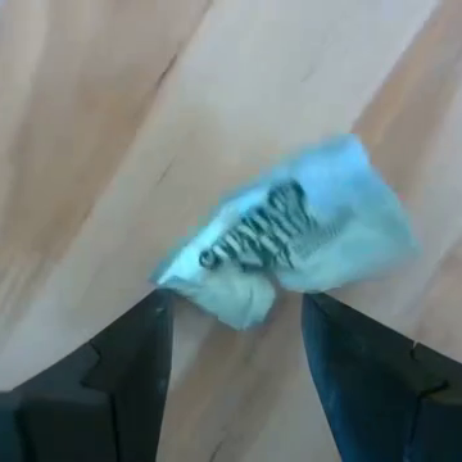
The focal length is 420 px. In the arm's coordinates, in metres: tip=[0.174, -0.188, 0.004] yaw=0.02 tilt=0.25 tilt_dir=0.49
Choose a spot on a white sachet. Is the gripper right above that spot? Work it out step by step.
White sachet: at (309, 229)
Where the gripper would land: (239, 307)
Offset right in the image ~ 0.017 m
Offset up in the image ~ 0.021 m
Image right, in the arm's axes = (cos(yaw), sin(yaw)) = (cos(0.02), sin(0.02)) = (1.000, 0.020)
Image up, in the arm's axes = (-sin(yaw), cos(yaw)) = (-0.020, 1.000)
Move = offset right * image right + offset up * image up = 0.017 * (1.000, 0.020) + 0.021 * (-0.020, 1.000) = (0.017, 0.021) m
Target = tip + move = (0.174, -0.188) + (0.017, 0.021) = (0.191, -0.167) m
Length of the move = sqrt(0.017**2 + 0.021**2) = 0.027 m
Lined up (within 0.02 m)? 0.027 >= 0.02, so no
